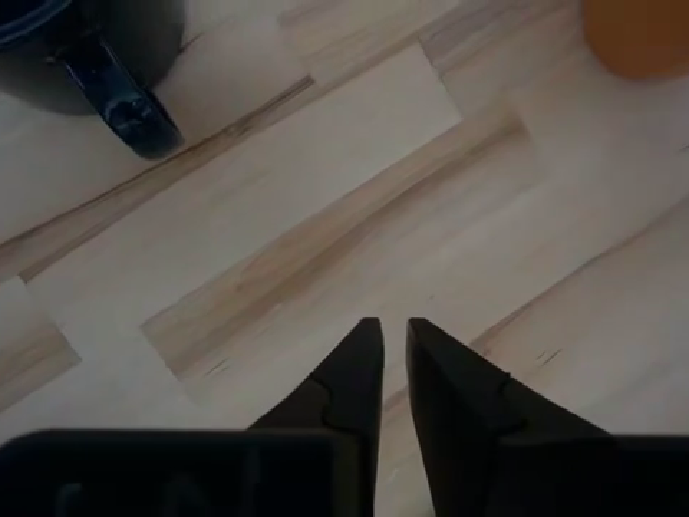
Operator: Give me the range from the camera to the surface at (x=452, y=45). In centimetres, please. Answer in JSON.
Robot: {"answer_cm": 21.9}
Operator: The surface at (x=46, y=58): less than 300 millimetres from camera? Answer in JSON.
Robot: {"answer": true}
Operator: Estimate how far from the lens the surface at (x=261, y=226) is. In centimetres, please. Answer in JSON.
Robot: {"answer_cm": 21.3}
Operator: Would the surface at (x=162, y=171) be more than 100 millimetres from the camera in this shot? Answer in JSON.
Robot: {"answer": true}
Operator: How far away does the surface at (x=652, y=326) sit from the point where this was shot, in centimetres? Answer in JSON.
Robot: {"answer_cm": 24.0}
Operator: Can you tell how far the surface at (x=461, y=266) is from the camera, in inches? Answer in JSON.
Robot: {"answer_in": 8.9}
